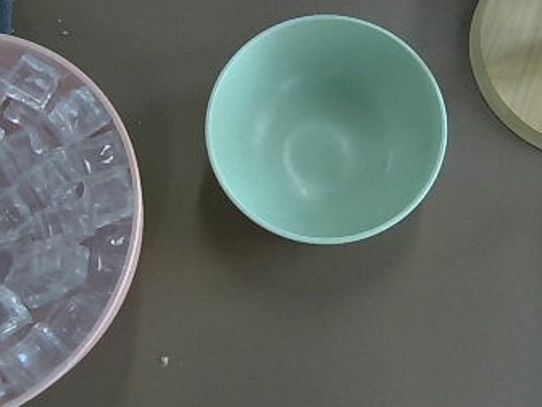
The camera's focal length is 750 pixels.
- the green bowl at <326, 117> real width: 13.3 cm.
